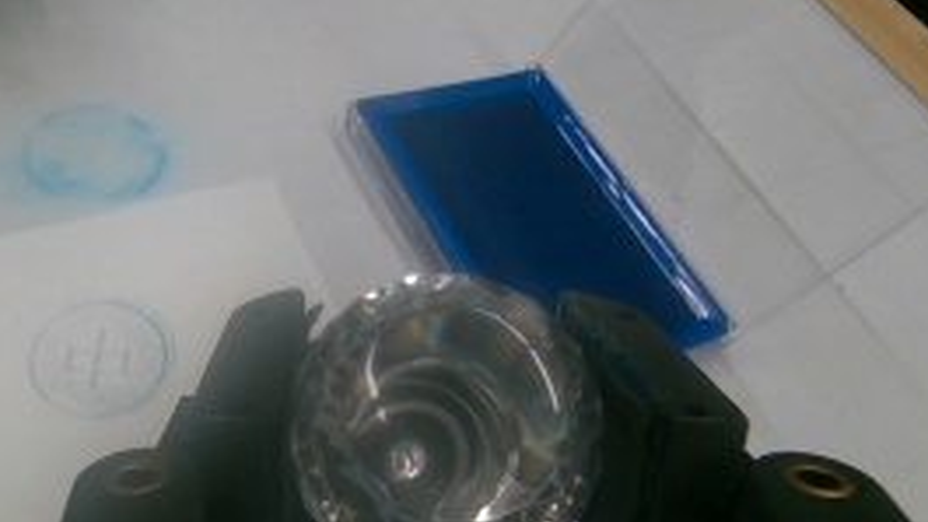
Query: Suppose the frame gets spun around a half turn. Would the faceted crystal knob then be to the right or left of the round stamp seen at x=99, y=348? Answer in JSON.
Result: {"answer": "left"}
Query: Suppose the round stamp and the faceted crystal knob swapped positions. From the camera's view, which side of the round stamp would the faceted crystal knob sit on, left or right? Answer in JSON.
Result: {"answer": "left"}
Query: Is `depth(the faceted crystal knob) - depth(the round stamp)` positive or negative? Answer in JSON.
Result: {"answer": "negative"}
